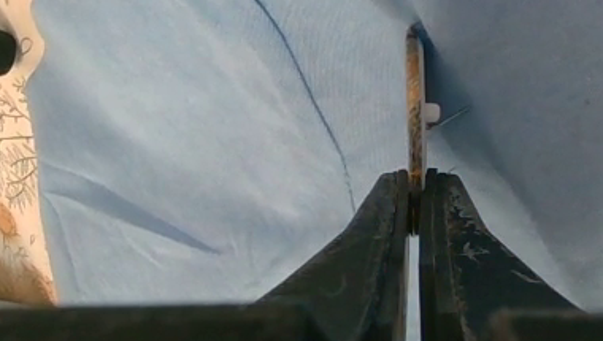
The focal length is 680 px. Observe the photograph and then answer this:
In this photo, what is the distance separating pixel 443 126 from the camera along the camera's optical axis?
0.472 ft

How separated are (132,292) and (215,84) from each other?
3.45 inches

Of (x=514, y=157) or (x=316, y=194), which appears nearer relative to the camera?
(x=514, y=157)

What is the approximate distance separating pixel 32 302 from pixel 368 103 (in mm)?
269

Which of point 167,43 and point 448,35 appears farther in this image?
point 167,43

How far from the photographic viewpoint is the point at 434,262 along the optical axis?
0.09 m

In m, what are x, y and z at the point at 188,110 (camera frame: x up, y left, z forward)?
(0.019, 0.034, 0.223)

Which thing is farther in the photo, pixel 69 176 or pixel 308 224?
pixel 69 176

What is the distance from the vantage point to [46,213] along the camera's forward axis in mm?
280

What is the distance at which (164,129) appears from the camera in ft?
0.77

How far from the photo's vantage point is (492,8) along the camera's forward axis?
0.414 ft

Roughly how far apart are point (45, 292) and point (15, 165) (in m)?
0.07

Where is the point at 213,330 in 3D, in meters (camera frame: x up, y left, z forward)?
(-0.008, 0.004, 0.035)

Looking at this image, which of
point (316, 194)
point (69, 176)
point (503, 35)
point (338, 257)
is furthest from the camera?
point (69, 176)

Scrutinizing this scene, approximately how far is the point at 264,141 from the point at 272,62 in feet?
0.09

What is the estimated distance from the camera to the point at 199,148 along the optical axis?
226 mm

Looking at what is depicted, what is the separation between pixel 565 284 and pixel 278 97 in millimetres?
91

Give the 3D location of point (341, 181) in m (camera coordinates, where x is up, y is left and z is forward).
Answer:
(-0.003, -0.011, 0.187)

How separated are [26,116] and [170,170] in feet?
0.31

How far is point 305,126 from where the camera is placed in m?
0.19

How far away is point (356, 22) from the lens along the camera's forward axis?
0.16 m

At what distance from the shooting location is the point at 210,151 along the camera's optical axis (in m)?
0.22

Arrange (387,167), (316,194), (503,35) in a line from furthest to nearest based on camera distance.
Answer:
(316,194) > (387,167) > (503,35)
